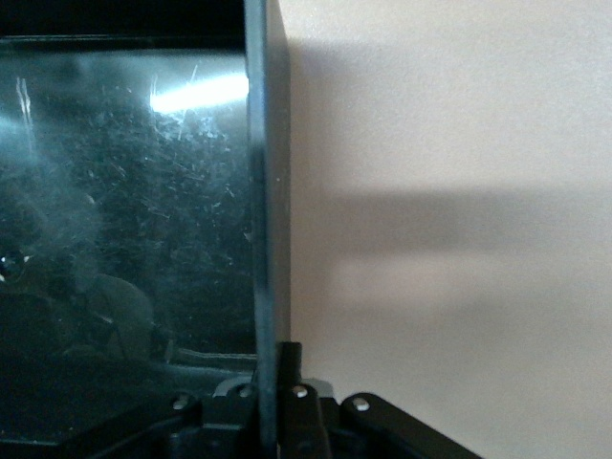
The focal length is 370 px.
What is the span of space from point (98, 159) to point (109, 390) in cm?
12.7

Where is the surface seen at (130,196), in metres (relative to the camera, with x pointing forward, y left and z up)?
(0.184, 0.089, 0.017)

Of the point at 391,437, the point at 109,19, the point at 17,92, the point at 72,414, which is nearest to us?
the point at 391,437

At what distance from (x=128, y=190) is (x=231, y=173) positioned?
0.175ft

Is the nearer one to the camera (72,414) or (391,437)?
(391,437)

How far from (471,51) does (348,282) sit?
119mm

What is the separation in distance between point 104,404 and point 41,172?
13.0cm

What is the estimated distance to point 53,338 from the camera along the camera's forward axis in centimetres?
20.1

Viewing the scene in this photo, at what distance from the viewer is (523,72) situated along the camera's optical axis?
0.160m

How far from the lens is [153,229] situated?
0.187 m

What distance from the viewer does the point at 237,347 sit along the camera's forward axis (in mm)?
197

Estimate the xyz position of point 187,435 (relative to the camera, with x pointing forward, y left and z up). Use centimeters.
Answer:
(10.4, 3.4, -5.8)

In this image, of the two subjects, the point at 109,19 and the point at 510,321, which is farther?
the point at 510,321

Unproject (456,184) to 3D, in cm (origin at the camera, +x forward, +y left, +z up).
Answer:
(17.1, -6.9, 2.2)

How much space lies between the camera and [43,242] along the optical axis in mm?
190

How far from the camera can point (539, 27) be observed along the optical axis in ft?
0.511

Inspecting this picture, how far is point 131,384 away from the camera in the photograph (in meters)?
0.204

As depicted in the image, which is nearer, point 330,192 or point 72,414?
point 330,192

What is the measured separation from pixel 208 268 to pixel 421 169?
11.5cm

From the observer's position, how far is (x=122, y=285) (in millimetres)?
194

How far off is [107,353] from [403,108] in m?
0.199

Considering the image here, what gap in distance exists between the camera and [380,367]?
0.193 m

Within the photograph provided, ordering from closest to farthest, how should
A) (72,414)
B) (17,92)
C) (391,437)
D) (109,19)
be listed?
1. (391,437)
2. (109,19)
3. (17,92)
4. (72,414)
